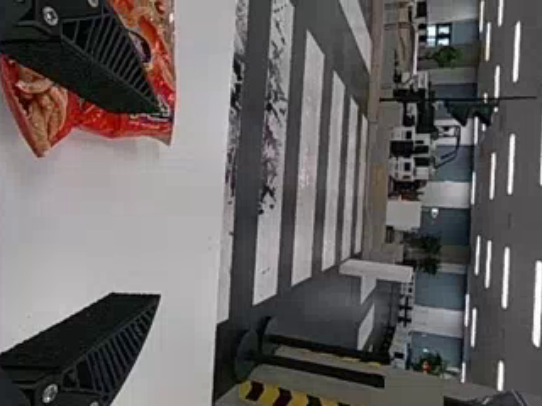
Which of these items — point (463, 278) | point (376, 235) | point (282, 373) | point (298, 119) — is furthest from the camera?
point (463, 278)

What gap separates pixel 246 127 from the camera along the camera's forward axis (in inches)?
89.51

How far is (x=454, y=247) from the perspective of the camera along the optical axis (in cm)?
1244.1

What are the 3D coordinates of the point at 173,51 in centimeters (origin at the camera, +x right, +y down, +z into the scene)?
(-10.7, -16.8, 41.0)

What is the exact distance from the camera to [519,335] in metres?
6.17

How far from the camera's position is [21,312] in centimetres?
33.5

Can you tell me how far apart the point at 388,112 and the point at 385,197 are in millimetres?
1959

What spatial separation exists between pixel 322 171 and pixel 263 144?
1458 millimetres

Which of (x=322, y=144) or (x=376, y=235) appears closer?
(x=322, y=144)

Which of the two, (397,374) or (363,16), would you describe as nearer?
(397,374)

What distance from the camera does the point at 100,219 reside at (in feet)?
1.34

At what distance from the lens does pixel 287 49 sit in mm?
2797

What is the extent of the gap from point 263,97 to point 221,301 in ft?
4.41

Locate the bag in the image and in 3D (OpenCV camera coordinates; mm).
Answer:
[114, 122], at (-159, -82, 382)

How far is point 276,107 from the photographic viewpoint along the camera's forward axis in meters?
2.69

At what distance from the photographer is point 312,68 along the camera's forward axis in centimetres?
339.0

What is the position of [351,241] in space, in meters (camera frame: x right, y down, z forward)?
(1.193, 0.563, 5.396)

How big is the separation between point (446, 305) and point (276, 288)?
38.664ft
